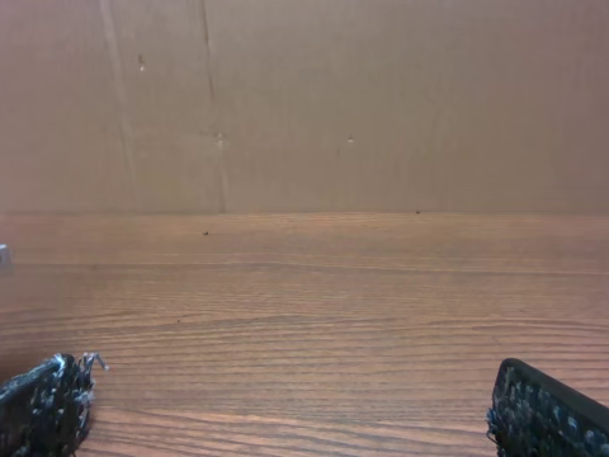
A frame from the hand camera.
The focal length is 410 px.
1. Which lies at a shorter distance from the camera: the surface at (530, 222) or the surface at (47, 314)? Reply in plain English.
Should be the surface at (47, 314).
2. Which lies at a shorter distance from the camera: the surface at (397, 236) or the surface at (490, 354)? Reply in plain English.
Should be the surface at (490, 354).
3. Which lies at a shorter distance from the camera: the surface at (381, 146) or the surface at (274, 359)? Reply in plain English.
Should be the surface at (274, 359).
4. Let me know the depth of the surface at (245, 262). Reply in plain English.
Approximately 0.508 m.
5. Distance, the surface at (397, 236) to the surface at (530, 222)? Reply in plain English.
approx 0.196 m
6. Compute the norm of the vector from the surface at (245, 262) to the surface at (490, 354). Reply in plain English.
Around 0.286 m, point to point.
